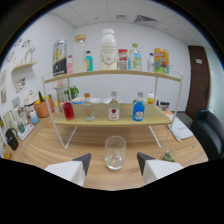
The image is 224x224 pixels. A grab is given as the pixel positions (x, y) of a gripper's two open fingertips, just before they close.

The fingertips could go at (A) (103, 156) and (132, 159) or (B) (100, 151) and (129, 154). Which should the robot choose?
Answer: B

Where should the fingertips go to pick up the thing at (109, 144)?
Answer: [[101, 148], [128, 149]]

